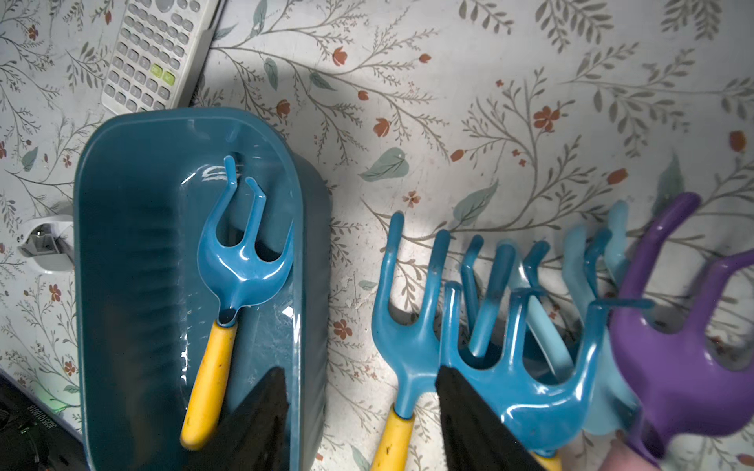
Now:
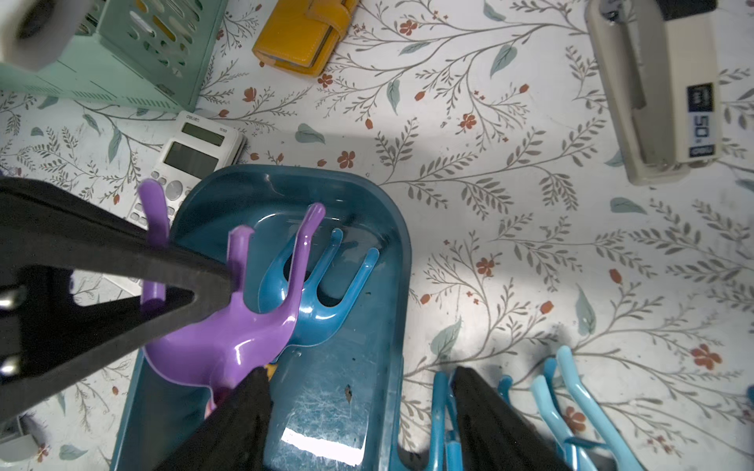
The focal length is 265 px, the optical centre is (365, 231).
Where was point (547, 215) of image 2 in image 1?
[658, 47]
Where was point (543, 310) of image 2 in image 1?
[612, 179]
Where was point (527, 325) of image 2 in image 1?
[583, 197]
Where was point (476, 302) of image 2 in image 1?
[522, 163]
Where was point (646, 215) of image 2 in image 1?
out of view
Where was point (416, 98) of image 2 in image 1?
out of view
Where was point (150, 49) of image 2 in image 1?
out of view
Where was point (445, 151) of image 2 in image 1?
out of view
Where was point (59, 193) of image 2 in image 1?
moved
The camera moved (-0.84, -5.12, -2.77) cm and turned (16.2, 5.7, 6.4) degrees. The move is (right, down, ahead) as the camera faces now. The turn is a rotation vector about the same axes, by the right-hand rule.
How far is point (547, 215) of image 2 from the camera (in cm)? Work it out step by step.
In image 1: (658, 47)
Lens distortion: small, but non-square pixels can throw off triangulation
Depth: about 20.4 cm
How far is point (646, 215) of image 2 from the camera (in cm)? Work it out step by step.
In image 1: out of view, so can't triangulate
Depth: about 19.2 cm
